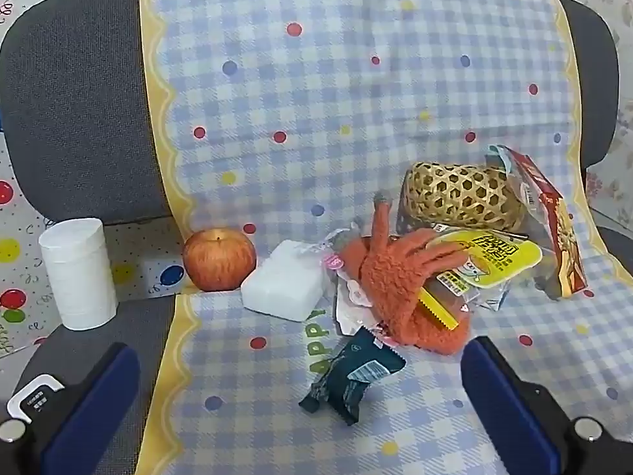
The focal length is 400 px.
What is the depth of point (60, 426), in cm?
6.7
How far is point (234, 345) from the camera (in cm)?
37.7
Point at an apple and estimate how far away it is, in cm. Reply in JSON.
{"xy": [217, 259], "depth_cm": 42.3}
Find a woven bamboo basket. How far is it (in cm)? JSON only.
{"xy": [460, 194], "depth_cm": 41.8}
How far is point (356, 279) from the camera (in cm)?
38.6
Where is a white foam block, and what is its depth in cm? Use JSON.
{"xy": [284, 287], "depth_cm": 38.6}
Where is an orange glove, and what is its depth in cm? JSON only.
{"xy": [404, 282], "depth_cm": 33.5}
